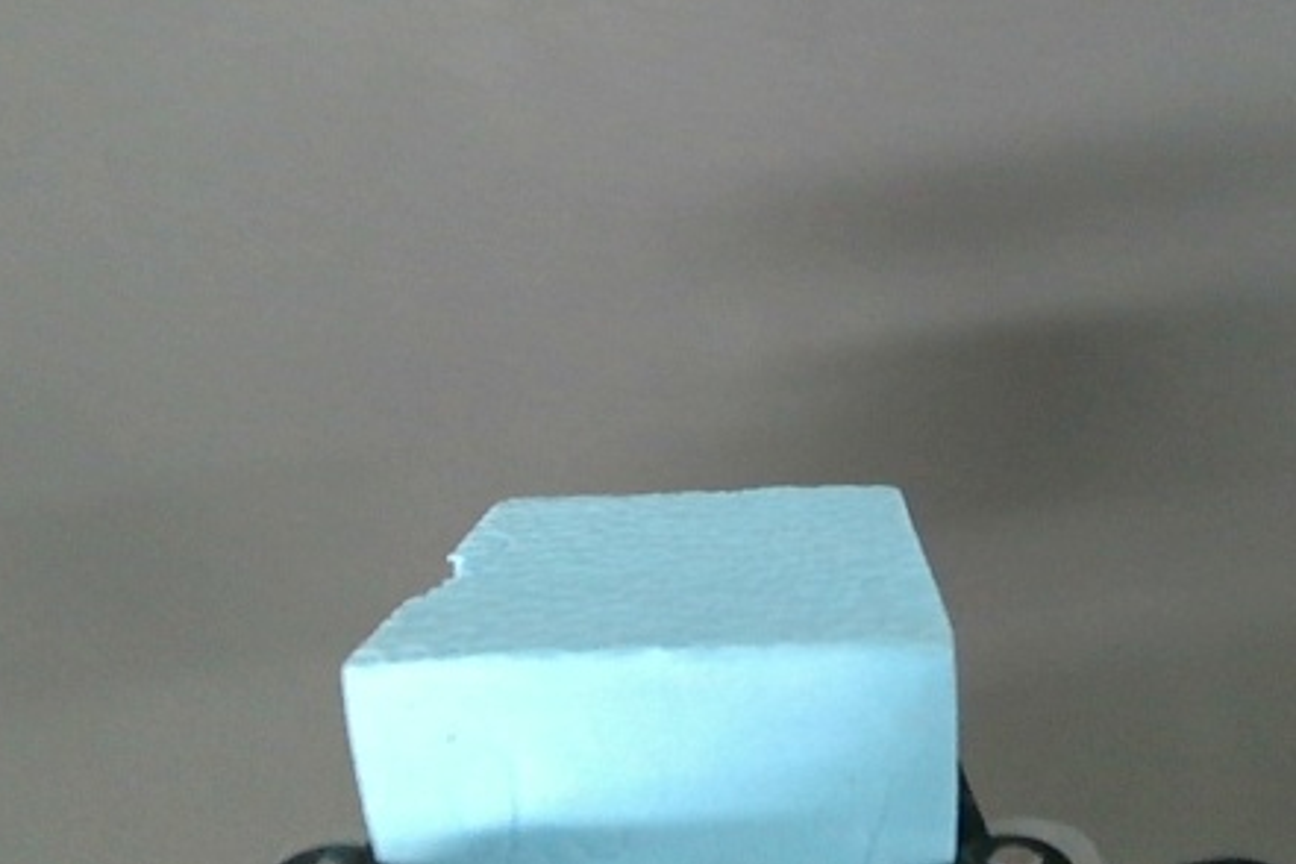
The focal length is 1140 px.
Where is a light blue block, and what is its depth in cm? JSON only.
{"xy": [653, 742], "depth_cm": 10.4}
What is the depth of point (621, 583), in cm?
12.1
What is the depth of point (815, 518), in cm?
14.0
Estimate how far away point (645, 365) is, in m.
0.388
